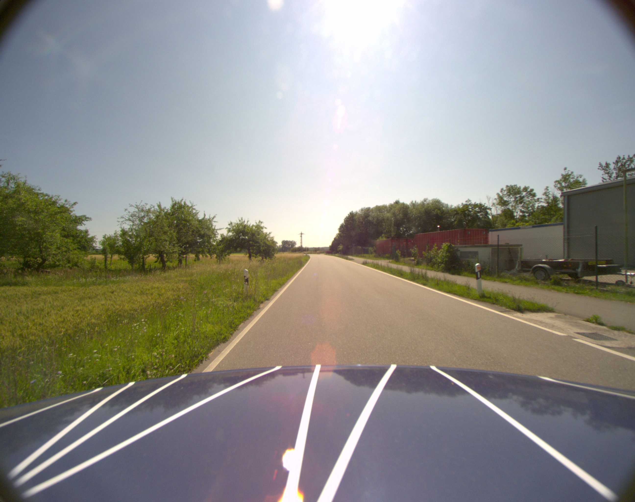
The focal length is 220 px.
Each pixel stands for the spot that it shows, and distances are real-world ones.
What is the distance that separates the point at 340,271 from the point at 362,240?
2047 inches

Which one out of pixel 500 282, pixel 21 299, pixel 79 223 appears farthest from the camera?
pixel 79 223

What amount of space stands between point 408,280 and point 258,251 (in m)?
15.7

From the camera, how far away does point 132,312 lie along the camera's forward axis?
195 inches

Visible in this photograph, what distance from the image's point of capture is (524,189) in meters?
48.4

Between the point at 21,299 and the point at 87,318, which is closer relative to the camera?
the point at 87,318

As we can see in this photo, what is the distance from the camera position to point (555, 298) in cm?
702

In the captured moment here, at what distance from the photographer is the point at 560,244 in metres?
15.7

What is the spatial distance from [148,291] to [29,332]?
304 centimetres

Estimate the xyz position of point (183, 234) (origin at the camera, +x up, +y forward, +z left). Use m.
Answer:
(1.79, 20.80, 12.58)

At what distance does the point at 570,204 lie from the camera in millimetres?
13478

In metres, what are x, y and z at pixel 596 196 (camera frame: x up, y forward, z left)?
(3.15, 12.40, -15.46)

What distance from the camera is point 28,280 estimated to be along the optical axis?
11236 mm

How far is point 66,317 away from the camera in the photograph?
4.37 m

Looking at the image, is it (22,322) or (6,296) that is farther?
(6,296)

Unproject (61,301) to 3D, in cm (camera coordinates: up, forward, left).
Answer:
(-146, 684, 790)

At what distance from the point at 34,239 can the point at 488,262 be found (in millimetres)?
26193

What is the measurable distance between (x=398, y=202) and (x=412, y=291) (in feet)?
236

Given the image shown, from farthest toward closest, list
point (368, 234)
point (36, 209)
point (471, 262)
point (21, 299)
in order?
1. point (368, 234)
2. point (36, 209)
3. point (471, 262)
4. point (21, 299)

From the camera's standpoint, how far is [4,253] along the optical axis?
12.5 m

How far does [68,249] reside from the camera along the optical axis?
14699 mm

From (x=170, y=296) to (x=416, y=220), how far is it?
214 feet

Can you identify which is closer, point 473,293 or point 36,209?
point 473,293
